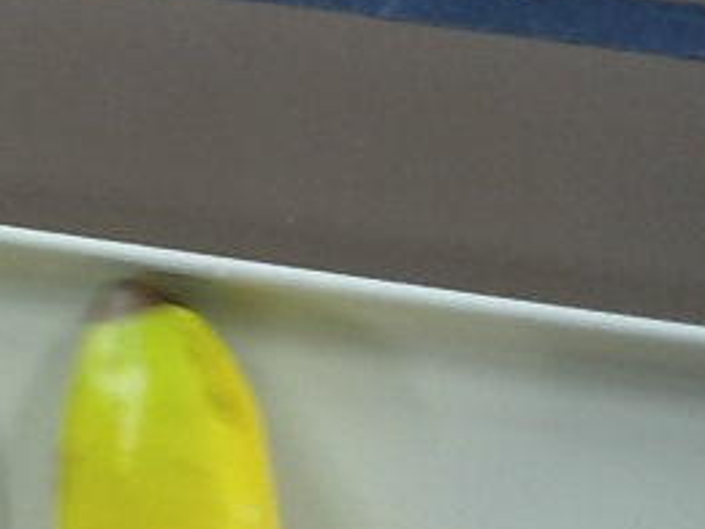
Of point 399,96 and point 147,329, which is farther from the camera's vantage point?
point 399,96

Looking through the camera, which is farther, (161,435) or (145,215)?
(145,215)

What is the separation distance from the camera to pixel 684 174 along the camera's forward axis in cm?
22.5

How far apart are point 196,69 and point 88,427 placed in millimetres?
68

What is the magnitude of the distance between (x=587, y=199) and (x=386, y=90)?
3.9 cm

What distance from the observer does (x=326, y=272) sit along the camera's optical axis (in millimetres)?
222

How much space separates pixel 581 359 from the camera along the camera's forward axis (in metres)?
0.221

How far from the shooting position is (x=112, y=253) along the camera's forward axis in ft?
0.697

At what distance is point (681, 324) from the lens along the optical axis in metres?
0.216

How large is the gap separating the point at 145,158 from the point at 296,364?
4.4cm

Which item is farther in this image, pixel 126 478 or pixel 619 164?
pixel 619 164

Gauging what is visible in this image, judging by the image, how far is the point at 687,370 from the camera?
22.1 centimetres

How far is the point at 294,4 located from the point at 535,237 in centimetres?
5.8

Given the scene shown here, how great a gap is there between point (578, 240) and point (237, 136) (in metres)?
0.061

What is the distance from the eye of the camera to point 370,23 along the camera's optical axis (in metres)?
0.223

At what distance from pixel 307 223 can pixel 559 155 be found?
45mm

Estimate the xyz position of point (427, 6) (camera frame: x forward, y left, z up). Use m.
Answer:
(0.224, -0.013, 0.046)

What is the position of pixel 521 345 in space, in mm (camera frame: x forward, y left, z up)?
(220, -28, -13)

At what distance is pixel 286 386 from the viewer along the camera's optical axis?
21.9 cm

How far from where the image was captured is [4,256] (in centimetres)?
21.4

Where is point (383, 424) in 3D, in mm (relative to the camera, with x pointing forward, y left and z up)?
(220, -5, -27)
